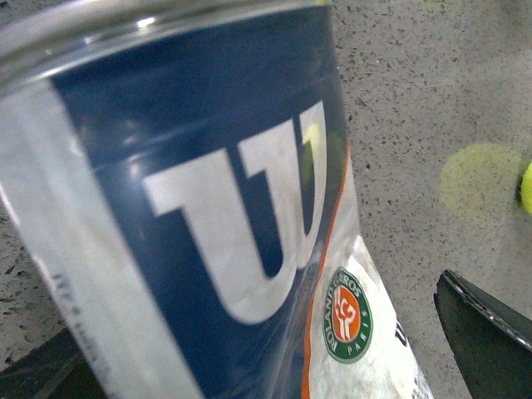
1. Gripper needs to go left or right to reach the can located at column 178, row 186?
left
